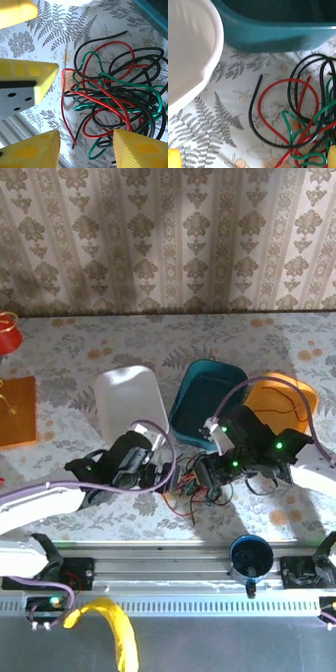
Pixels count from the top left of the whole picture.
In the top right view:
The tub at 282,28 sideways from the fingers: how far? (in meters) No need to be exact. 0.02m right
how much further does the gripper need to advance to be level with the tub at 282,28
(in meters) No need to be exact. 0.07m
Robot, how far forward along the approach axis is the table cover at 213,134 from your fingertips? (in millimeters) 56mm
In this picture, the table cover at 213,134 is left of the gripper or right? Left
